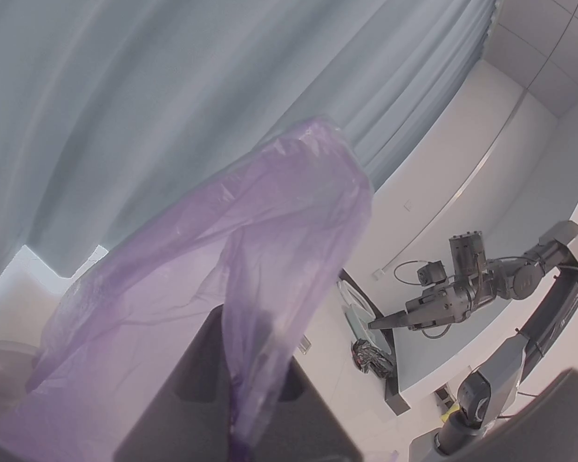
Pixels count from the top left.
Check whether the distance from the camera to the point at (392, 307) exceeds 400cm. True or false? False.
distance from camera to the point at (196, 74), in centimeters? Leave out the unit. 26.3
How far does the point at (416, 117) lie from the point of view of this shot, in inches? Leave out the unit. 54.8
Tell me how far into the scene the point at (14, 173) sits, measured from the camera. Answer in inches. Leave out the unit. 6.4
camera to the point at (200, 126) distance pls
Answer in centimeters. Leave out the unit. 41.1
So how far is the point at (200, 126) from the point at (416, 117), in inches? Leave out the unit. 58.7
